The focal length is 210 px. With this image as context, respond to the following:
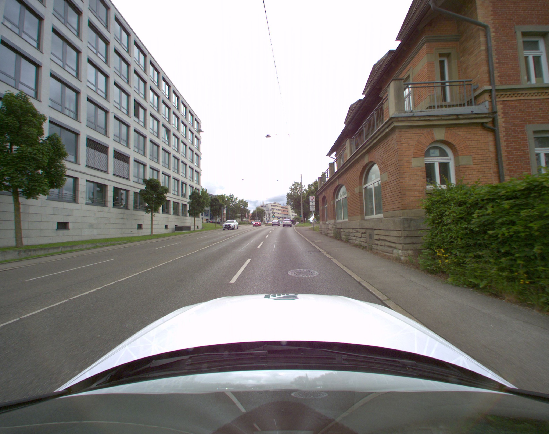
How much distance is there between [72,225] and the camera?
51.5 ft

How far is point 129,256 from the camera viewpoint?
936 cm

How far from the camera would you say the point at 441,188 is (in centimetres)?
562

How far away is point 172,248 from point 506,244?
1272 centimetres

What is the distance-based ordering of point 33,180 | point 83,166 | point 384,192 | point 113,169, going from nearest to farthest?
point 384,192
point 33,180
point 83,166
point 113,169

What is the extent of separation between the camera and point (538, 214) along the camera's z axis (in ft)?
10.2

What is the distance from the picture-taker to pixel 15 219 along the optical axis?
35.2 ft

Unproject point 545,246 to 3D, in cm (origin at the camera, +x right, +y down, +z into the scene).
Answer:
(378, 42, 290)

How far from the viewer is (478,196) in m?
4.09

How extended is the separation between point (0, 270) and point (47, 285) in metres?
4.84

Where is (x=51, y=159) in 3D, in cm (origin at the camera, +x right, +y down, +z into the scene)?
(-1309, -320, 1187)

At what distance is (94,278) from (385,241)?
9.17m

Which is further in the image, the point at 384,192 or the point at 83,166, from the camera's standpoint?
the point at 83,166

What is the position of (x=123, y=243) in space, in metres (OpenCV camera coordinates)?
(-11.54, 2.06, 15.30)

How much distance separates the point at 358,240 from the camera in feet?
32.7

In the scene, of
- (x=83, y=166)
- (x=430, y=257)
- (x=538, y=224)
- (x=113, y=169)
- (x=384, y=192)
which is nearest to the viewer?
(x=538, y=224)

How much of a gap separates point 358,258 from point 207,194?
73694mm

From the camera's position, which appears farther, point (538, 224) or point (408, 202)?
point (408, 202)

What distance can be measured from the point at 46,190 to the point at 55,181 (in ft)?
4.18

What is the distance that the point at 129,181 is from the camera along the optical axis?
71.6 ft

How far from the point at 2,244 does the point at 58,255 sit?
472 centimetres

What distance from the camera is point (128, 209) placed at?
2157 centimetres
